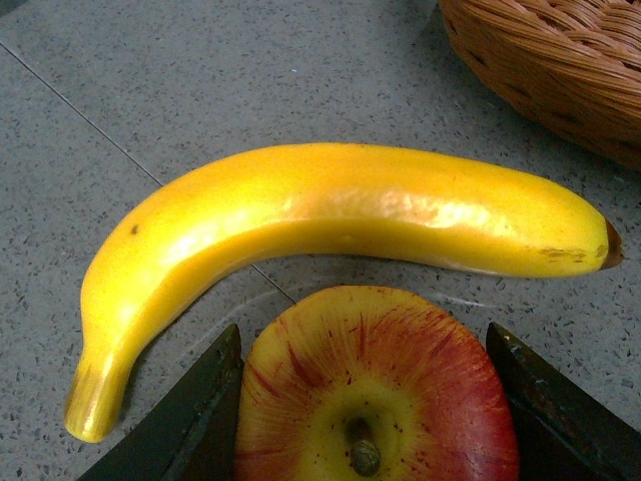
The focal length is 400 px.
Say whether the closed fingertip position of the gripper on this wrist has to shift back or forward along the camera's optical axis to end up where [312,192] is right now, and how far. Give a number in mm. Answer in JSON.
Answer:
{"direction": "forward", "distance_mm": 31}

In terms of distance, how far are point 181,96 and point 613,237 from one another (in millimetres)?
204

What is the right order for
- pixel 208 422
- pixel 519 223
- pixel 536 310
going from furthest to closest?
pixel 536 310 → pixel 519 223 → pixel 208 422

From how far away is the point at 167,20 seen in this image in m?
0.24

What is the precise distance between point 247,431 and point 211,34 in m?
0.23

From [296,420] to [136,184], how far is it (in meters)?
0.15

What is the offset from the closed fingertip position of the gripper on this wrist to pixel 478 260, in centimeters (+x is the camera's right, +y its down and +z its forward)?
(4.4, -1.7, 3.1)

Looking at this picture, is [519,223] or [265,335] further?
[519,223]

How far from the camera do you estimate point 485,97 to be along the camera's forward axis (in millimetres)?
192

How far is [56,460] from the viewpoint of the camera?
0.467ft

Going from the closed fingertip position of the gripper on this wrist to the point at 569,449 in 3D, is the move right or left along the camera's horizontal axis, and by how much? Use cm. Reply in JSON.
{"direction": "right", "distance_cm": 3.4}

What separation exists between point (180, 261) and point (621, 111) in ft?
0.47

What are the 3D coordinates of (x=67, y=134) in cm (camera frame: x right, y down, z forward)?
(-13.4, -5.9, 21.0)

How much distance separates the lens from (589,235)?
12.5 centimetres

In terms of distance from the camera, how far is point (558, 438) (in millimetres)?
70

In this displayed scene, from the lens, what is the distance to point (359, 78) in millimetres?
205

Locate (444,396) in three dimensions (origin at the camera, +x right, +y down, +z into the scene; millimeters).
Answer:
(23, 28, 75)

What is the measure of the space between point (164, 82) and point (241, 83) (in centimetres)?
4.5

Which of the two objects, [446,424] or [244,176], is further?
[244,176]

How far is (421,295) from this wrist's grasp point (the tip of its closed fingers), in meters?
0.06

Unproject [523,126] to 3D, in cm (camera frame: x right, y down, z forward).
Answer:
(9.3, -5.5, 18.3)

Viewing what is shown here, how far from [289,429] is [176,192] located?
0.305ft

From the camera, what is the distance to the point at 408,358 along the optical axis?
7.9 centimetres

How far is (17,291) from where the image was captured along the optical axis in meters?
0.17

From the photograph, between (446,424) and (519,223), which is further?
(519,223)

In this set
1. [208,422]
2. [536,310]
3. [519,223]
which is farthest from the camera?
[536,310]

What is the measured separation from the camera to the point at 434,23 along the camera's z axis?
21.8cm
